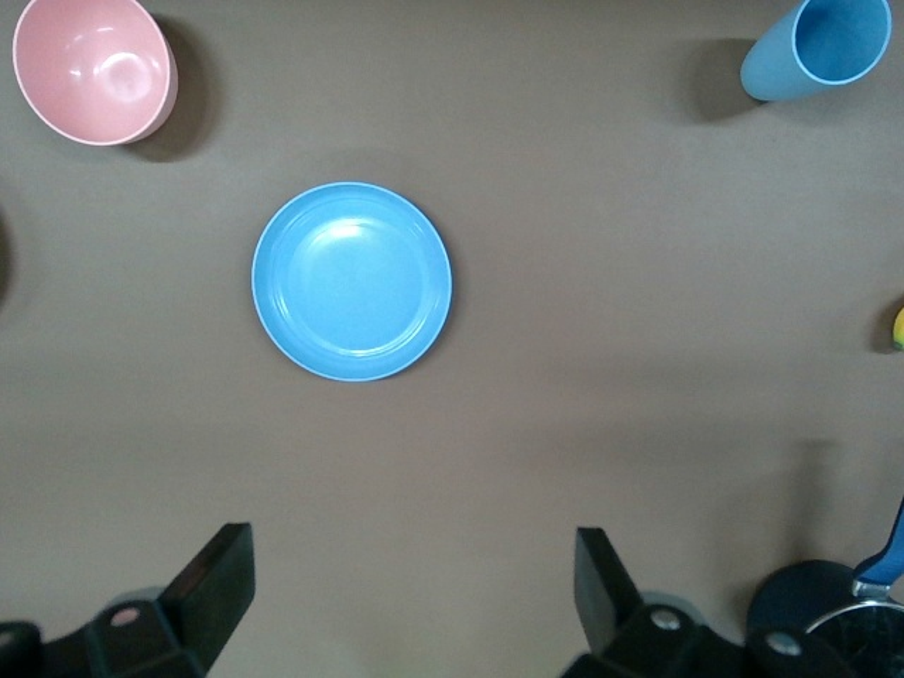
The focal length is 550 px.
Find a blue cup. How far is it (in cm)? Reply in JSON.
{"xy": [821, 50], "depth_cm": 50.3}
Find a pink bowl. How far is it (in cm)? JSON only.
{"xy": [93, 67], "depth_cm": 51.8}
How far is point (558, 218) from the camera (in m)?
0.56
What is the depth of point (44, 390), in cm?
58.4
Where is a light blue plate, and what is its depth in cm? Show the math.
Pixel: (352, 280)
Edge pixels: (252, 282), (452, 282)
Span in pixels = 452 - 252 = 200 px
Real span ≈ 20.1 cm
Depth = focal length × real span / span in pixels = 550 × 20.1 / 200 = 55.3 cm
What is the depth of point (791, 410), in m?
0.60
